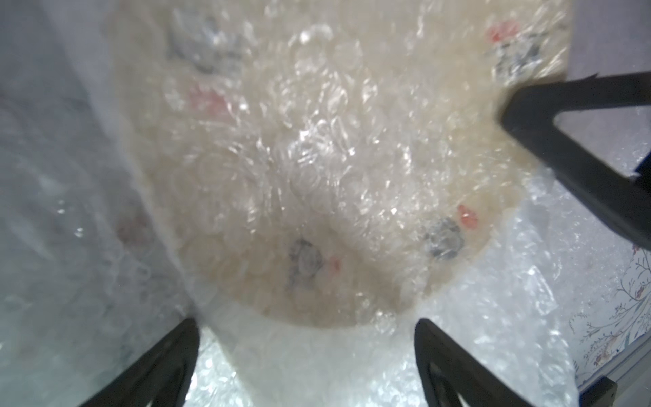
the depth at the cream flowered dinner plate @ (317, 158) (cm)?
9.2
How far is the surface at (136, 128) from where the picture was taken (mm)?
72
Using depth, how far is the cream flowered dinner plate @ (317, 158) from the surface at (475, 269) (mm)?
122
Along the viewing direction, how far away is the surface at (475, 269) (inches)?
5.5
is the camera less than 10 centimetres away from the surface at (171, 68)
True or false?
true
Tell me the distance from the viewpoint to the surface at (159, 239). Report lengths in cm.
8.1
